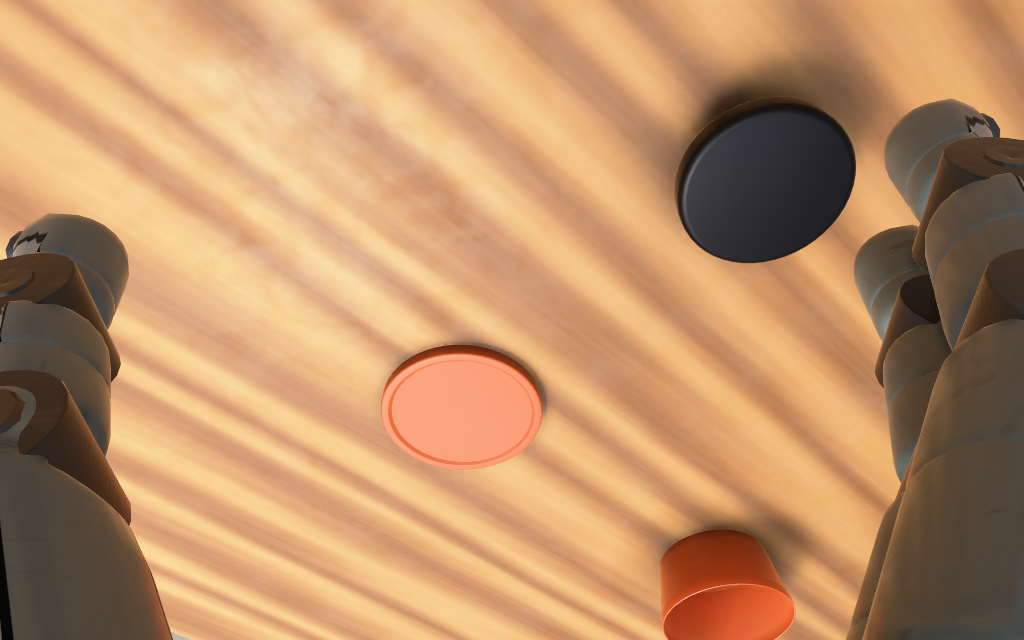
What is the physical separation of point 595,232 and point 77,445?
0.331 m

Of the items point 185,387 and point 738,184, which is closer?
point 738,184

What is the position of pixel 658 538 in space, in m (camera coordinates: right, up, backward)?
(0.114, -0.170, -0.557)

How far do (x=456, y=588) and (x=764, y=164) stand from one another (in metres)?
0.427

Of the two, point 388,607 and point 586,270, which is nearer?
point 586,270

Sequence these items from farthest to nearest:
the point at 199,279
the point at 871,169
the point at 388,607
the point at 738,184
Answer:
the point at 388,607
the point at 199,279
the point at 871,169
the point at 738,184

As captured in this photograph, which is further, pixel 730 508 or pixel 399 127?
pixel 730 508

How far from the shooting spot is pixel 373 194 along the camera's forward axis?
14.79 inches

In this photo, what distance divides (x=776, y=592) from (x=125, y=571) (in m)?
0.577

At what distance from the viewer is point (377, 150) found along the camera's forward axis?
0.361 metres

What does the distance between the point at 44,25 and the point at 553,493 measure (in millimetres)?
407

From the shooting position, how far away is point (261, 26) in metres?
0.324

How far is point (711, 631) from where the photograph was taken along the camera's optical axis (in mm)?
575

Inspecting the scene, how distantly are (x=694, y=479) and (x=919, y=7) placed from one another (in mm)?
325

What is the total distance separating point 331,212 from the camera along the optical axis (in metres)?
0.382

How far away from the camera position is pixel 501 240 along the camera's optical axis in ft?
1.291

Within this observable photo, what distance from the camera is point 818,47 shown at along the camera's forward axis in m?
0.333

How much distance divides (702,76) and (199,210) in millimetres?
266

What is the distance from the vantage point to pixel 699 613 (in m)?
0.585

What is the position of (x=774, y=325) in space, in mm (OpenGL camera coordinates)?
(159, -3, -432)

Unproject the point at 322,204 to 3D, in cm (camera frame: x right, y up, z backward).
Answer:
(-10.0, 6.1, -37.9)

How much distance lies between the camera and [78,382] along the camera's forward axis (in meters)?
0.091

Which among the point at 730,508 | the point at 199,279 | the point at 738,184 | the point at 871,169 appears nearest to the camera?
the point at 738,184
